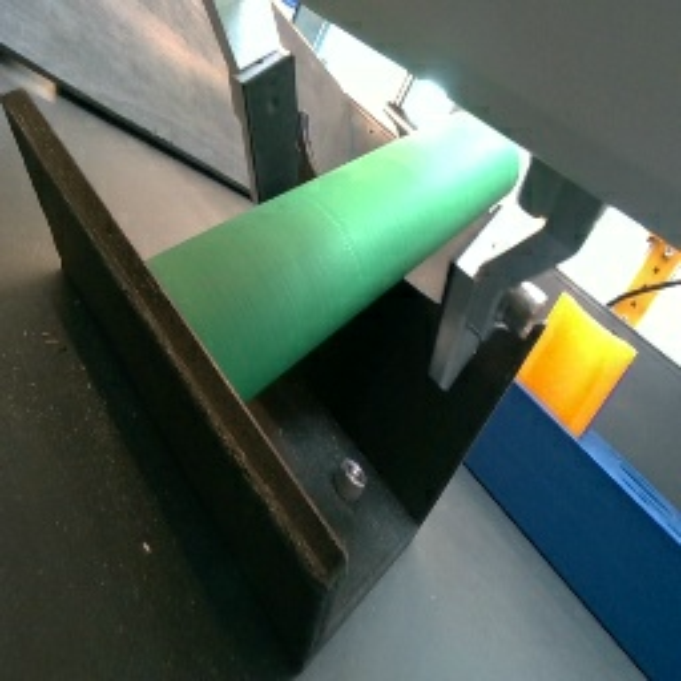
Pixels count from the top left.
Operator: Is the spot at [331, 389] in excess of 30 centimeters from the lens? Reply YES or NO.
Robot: NO
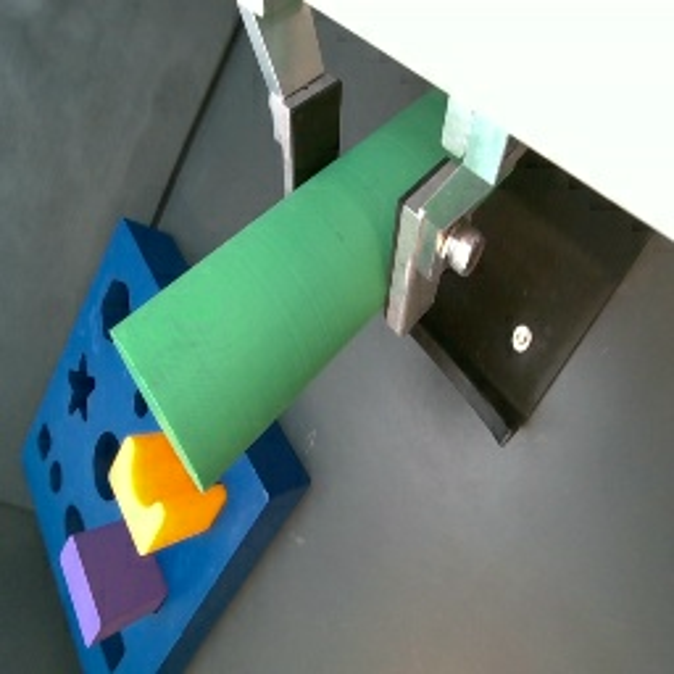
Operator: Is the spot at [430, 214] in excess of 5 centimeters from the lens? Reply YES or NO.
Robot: YES
